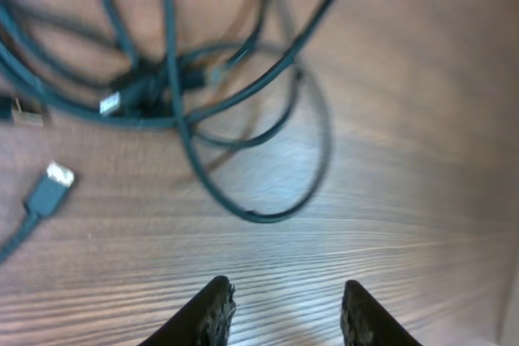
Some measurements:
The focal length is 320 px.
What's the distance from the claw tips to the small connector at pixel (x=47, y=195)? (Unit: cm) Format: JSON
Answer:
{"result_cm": 15.4}
